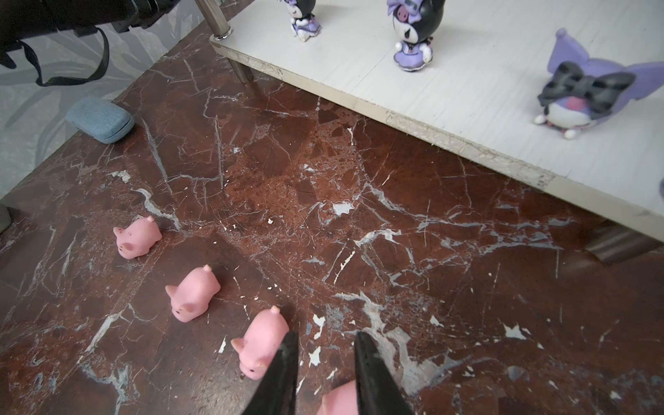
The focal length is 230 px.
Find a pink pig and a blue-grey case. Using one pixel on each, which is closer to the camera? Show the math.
Pink pig: pixel (137, 238), depth ≈ 25.6 cm
Blue-grey case: pixel (98, 117), depth ≈ 37.9 cm
Compare the depths: 25.6 < 37.9
Answer: pink pig
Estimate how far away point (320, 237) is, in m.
0.228
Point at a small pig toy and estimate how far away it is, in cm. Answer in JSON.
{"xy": [257, 346], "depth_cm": 17.3}
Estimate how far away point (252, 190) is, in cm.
27.6
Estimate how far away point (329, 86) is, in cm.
22.7
